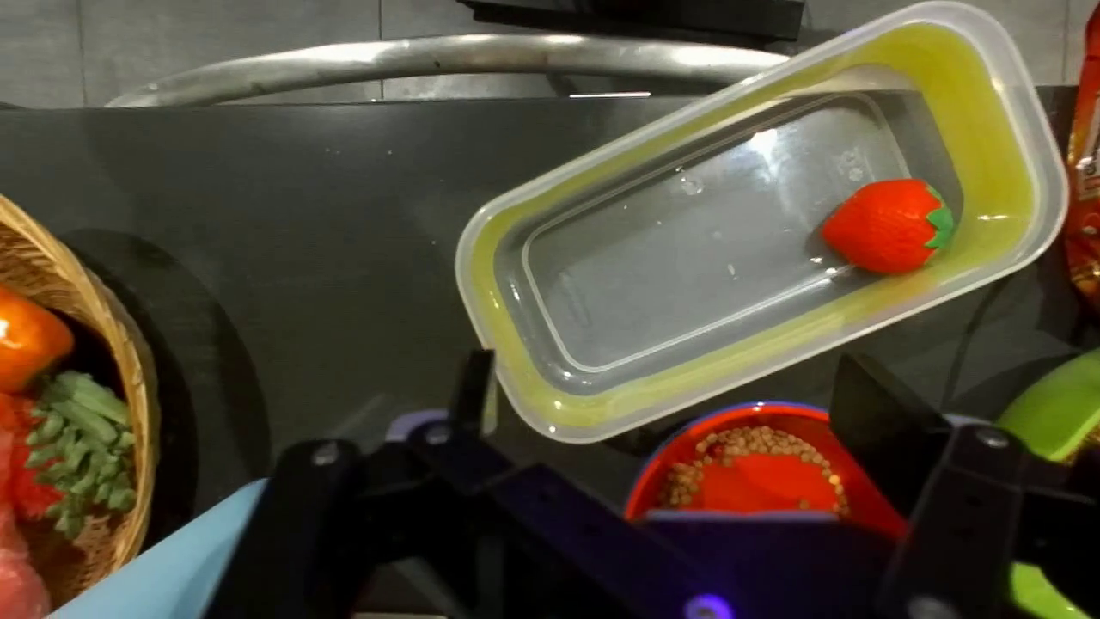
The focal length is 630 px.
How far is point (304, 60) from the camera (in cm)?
40.4
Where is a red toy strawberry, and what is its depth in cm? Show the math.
Position in the image: (889, 225)
Edges: (857, 191), (924, 264)
Apparent size = √((924 − 857)² + (264 − 191)²) = 99 px
Physical size ≈ 4.3 cm
Distance = focal length × physical size / apparent size = 630 × 4.3 / 99 = 27.4 cm
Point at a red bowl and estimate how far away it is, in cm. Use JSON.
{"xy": [747, 490], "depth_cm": 32.6}
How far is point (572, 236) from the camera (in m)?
0.326
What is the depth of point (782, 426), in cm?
31.4
